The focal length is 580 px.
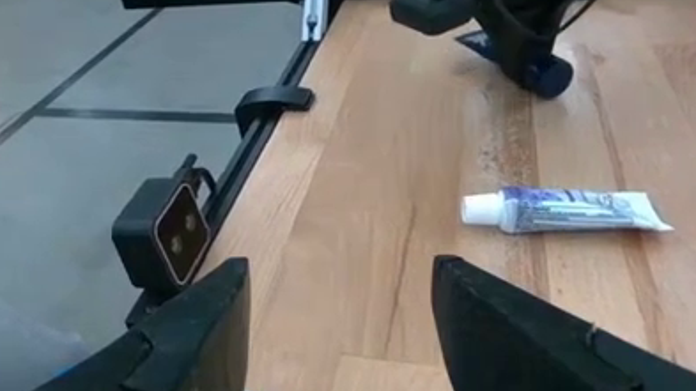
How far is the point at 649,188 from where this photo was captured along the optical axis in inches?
13.71

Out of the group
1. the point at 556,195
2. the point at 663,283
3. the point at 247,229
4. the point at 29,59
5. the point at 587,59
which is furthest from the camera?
the point at 29,59

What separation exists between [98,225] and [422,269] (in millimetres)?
1560

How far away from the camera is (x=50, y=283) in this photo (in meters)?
1.472

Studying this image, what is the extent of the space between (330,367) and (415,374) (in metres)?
0.038

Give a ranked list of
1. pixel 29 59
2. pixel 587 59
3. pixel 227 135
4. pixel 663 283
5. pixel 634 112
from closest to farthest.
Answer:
pixel 663 283 < pixel 634 112 < pixel 587 59 < pixel 227 135 < pixel 29 59

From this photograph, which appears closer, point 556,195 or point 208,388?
point 208,388

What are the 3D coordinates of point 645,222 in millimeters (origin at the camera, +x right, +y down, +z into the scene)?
(151, 13, 311)

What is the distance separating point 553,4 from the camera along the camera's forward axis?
15.52 inches

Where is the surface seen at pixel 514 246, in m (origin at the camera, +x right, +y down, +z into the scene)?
(0.088, 0.027, 0.318)

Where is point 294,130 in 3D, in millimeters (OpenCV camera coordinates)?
(-41, -49, 429)

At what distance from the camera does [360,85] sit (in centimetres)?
47.6

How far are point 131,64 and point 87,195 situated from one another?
100.5 centimetres

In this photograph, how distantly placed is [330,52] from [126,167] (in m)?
1.549

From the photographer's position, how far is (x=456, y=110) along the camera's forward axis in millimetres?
433

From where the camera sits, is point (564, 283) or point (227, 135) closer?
point (564, 283)

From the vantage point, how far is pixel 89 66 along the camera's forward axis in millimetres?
2579

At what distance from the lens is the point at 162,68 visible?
8.242 ft

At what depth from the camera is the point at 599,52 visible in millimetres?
484

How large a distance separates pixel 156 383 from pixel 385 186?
0.312m

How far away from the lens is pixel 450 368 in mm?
100

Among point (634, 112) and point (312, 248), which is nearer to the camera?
point (312, 248)

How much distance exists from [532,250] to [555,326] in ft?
0.812
